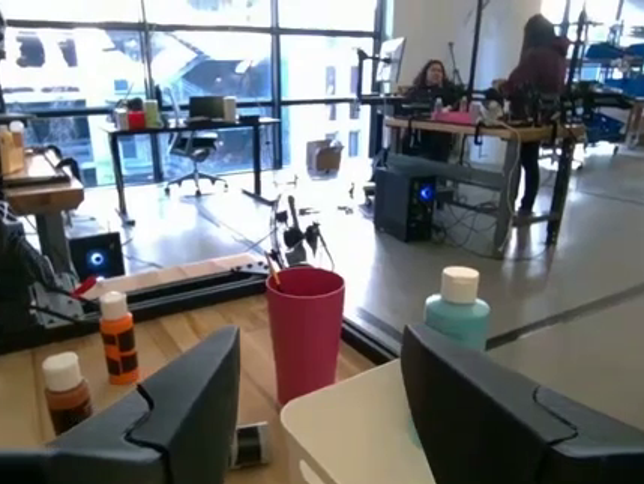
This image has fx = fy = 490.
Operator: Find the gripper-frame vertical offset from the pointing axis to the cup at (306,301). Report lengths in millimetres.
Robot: 128 mm down
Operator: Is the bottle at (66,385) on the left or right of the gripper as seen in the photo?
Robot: left
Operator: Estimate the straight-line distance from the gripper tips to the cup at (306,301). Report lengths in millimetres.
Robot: 329 mm
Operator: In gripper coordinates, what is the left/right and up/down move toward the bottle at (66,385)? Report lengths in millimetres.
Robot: 188 mm left / 173 mm down
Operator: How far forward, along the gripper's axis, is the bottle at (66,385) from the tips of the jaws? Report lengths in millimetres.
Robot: 238 mm
